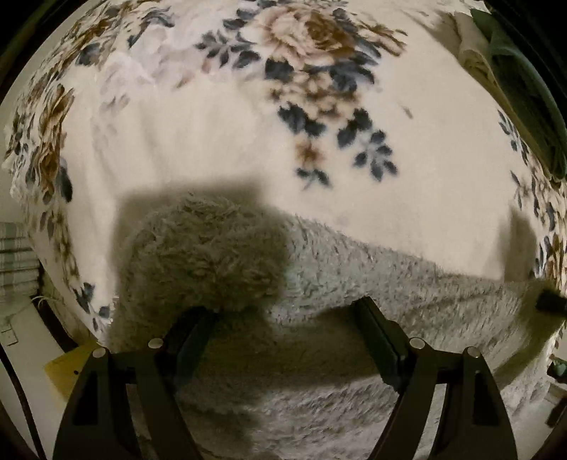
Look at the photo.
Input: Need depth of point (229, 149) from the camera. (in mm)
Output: 127 millimeters
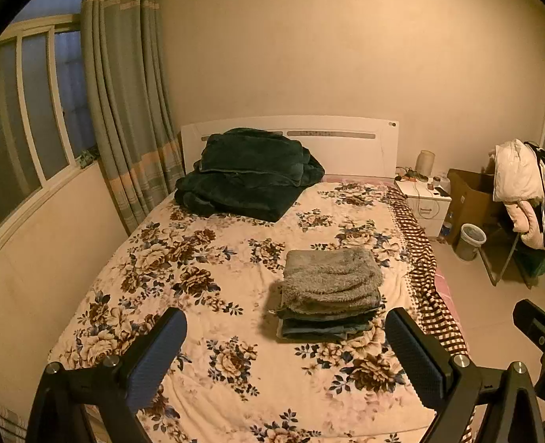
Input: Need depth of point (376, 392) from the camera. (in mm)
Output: 592 millimeters
